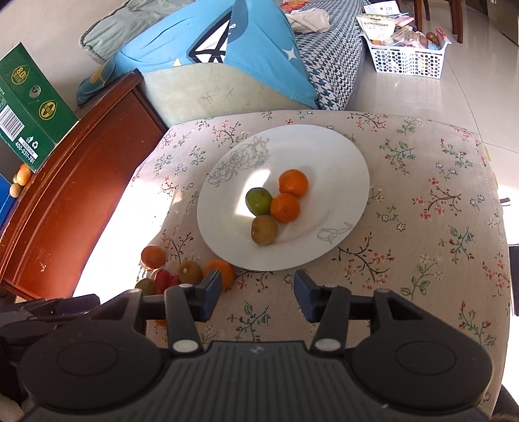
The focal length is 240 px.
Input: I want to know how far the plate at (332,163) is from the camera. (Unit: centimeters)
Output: about 26.8 cm
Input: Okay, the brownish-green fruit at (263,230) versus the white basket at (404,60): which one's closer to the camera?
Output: the brownish-green fruit
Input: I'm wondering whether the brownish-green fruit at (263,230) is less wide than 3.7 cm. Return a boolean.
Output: true
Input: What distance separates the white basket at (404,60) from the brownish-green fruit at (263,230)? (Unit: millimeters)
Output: about 1136 mm
